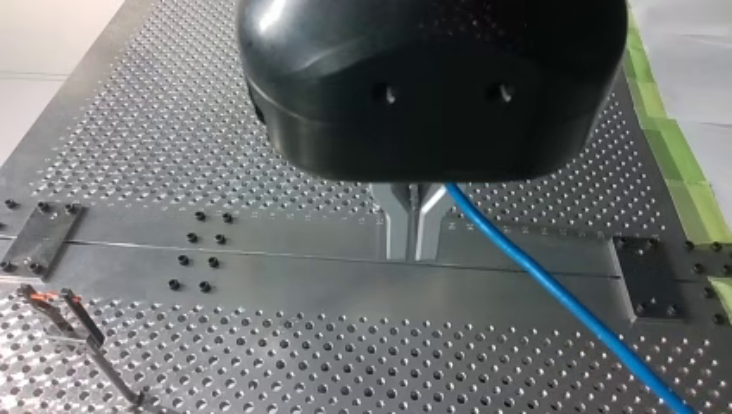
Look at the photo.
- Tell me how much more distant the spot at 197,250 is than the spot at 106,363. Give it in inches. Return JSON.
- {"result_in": 6.1}
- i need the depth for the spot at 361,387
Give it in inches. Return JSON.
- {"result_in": 17.9}
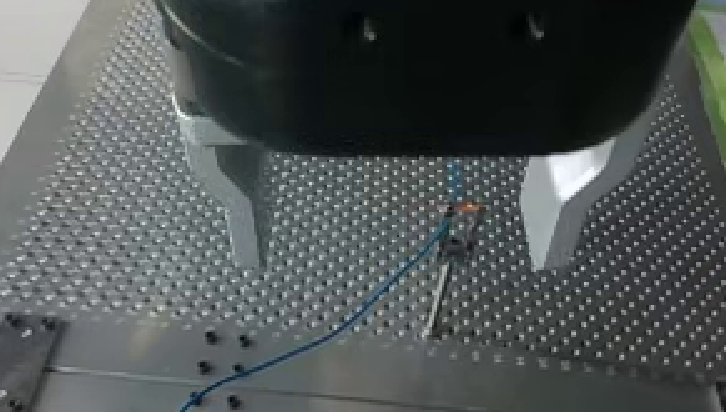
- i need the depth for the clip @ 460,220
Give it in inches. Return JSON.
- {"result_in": 22.9}
